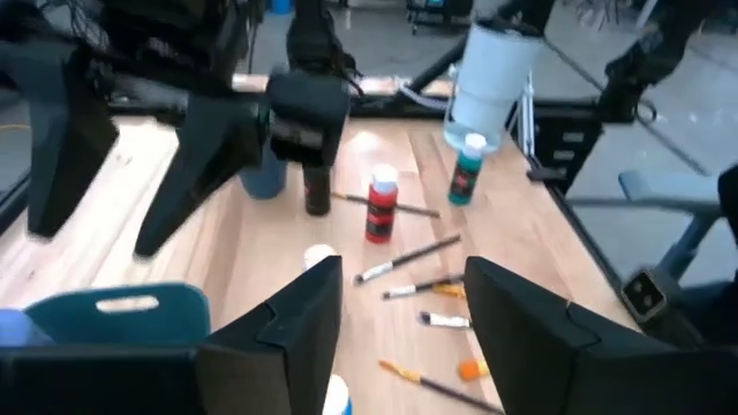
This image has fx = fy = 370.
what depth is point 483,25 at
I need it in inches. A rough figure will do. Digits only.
22
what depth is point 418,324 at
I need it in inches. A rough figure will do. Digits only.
15
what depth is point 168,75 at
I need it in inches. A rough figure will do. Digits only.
7
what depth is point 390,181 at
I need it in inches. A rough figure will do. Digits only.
16
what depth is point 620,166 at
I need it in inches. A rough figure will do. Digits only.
87
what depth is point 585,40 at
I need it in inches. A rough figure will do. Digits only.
154
